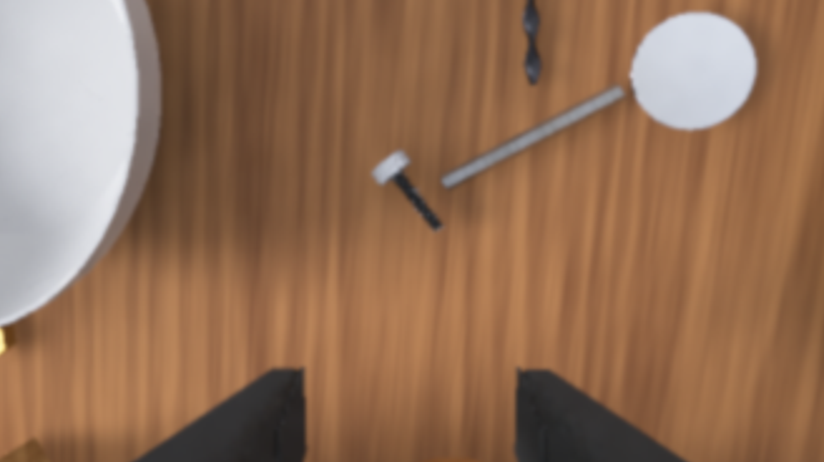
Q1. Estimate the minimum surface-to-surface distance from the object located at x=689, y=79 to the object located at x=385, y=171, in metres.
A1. 0.052 m.

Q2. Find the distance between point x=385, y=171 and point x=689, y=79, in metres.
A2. 0.071 m.

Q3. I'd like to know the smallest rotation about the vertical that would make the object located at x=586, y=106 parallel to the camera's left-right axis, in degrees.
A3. 28°.

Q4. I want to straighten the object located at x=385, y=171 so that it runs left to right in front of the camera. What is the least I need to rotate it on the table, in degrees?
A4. 51°.

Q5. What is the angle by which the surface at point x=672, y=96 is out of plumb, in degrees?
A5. 90°.

